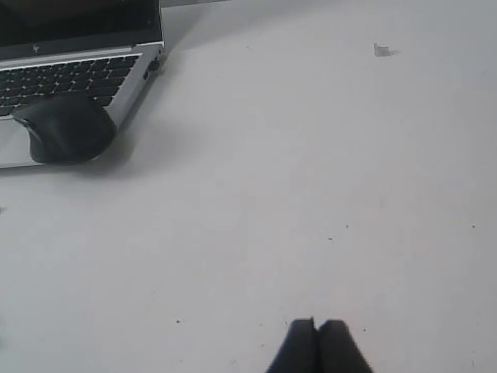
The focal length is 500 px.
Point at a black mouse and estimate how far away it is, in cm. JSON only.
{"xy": [67, 128], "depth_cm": 38.1}
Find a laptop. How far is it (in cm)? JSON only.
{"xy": [69, 61], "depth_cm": 53.3}
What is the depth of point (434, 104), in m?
0.415
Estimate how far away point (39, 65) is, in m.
0.534
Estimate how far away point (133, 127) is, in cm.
44.4
